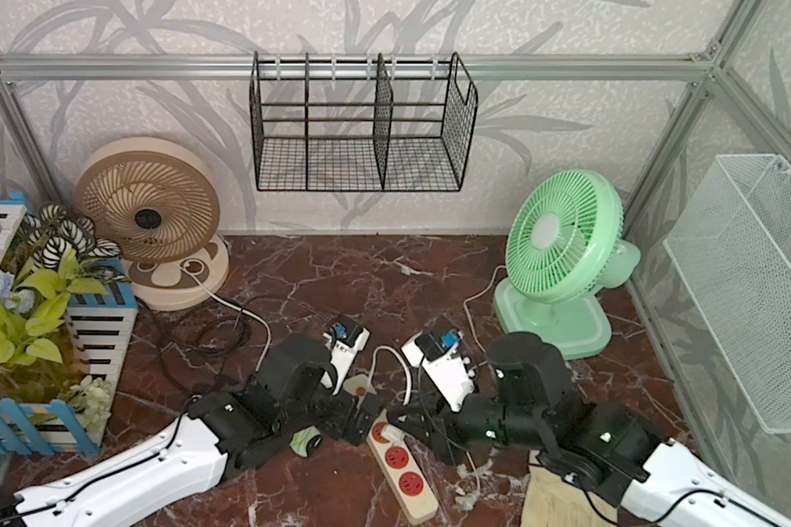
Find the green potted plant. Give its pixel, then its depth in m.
(17, 315), 0.817 m
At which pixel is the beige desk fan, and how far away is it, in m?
(153, 201), 0.936 m
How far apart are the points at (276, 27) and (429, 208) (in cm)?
49.6
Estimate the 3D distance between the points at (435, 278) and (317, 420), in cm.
55.1
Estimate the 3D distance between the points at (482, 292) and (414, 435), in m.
0.512
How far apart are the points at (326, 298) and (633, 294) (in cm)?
62.8
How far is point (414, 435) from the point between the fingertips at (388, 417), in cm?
4.3
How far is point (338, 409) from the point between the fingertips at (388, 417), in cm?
6.3
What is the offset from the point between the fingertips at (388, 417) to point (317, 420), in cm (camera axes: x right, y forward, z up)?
-8.8, -1.8, 0.0
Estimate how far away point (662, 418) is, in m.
0.964
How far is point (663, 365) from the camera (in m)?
1.054
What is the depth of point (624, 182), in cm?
118.2
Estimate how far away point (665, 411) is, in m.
0.972
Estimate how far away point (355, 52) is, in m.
0.964
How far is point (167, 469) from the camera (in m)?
0.517
